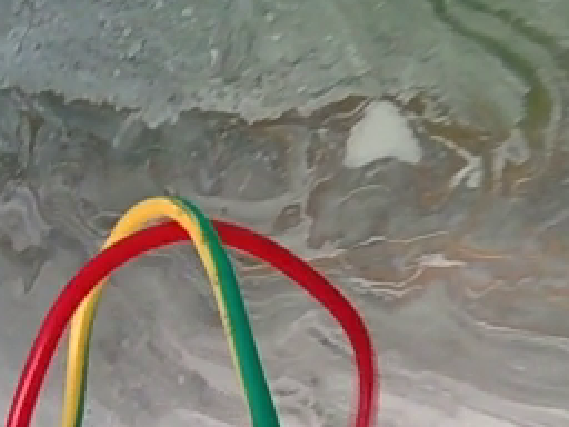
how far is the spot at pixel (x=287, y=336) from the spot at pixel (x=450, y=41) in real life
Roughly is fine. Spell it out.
three inches

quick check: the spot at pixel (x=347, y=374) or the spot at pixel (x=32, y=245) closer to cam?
the spot at pixel (x=347, y=374)

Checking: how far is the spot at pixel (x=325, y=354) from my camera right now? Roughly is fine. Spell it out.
nine inches

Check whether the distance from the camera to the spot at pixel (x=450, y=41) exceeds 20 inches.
no

